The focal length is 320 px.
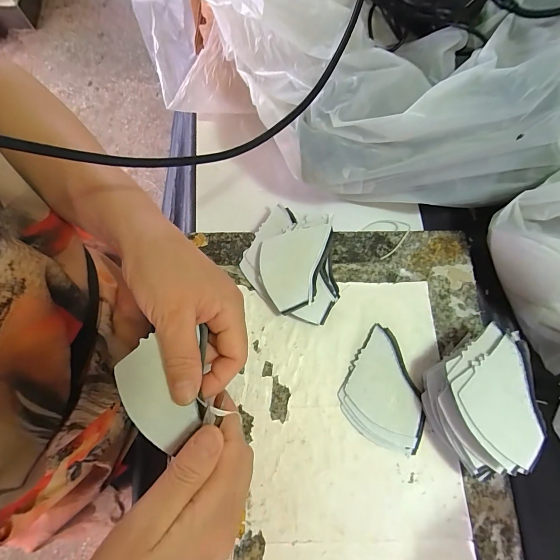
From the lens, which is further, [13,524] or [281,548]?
[13,524]

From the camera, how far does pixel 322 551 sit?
0.865 feet

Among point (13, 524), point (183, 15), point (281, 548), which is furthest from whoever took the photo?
point (183, 15)

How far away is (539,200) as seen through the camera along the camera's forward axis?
27.4 cm

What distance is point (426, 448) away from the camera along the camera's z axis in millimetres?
284

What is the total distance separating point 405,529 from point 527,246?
10.32 inches

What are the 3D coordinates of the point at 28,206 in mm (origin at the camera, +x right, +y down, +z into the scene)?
(-189, -55, 242)

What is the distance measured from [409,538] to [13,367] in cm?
33.9

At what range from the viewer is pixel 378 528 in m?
0.270

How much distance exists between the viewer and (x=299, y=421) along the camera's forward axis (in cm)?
28.8

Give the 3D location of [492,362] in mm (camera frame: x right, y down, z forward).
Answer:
(170, 66, 257)

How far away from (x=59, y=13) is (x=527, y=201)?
192.9cm

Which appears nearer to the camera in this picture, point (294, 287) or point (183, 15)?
point (294, 287)

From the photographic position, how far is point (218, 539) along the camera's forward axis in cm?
18.0

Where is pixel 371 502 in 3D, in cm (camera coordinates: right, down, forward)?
(7.8, 19.0, 27.5)

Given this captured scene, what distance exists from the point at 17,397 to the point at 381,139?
0.346 m

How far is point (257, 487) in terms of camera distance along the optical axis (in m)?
0.274

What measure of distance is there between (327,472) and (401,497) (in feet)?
0.219

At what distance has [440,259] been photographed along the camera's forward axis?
33.1 cm

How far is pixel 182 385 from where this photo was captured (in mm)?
212

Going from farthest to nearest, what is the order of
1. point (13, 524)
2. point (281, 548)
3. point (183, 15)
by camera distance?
1. point (183, 15)
2. point (13, 524)
3. point (281, 548)

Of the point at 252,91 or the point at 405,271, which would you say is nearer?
the point at 252,91

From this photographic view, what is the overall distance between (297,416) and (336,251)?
0.163 meters
